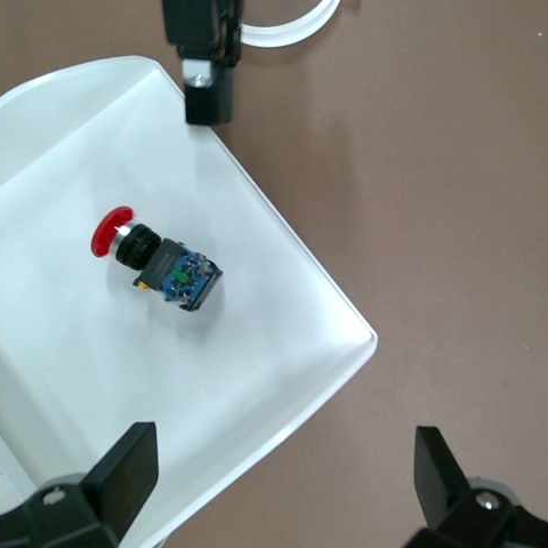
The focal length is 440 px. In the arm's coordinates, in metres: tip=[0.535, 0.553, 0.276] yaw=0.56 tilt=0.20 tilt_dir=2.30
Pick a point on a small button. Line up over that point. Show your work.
Small button: at (156, 260)
Going straight down, the gripper lands at: (308, 381)
Offset right in the image ≈ -0.093 m
Offset up in the image ≈ 0.080 m
Image right, in the arm's axes = (cos(yaw), sin(yaw)) = (cos(0.56), sin(0.56)) = (0.847, 0.531)
Image up, in the arm's axes = (-sin(yaw), cos(yaw)) = (-0.531, 0.847)
Move = offset right * image right + offset up * image up = -0.093 * (0.847, 0.531) + 0.080 * (-0.531, 0.847) = (-0.121, 0.018) m
Goal = tip + move = (0.535, 0.553) + (-0.121, 0.018) = (0.414, 0.571) m
Distance to move = sqrt((-0.121)^2 + 0.018^2) = 0.122 m
Lined up before the move (within 0.02 m)? 0.122 >= 0.02, so no
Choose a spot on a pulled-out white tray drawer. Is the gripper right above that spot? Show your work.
Pulled-out white tray drawer: at (54, 343)
Going straight down, the gripper lands at: (308, 381)
Offset right in the image ≈ -0.177 m
Offset up in the image ≈ 0.026 m
Image right, in the arm's axes = (cos(yaw), sin(yaw)) = (cos(0.56), sin(0.56)) = (0.847, 0.531)
Image up, in the arm's axes = (-sin(yaw), cos(yaw)) = (-0.531, 0.847)
Move = offset right * image right + offset up * image up = -0.177 * (0.847, 0.531) + 0.026 * (-0.531, 0.847) = (-0.164, -0.072) m
Goal = tip + move = (0.535, 0.553) + (-0.164, -0.072) = (0.371, 0.481) m
Distance to move = sqrt((-0.164)^2 + (-0.072)^2) = 0.179 m
Lined up (within 0.02 m)? 0.179 >= 0.02, so no
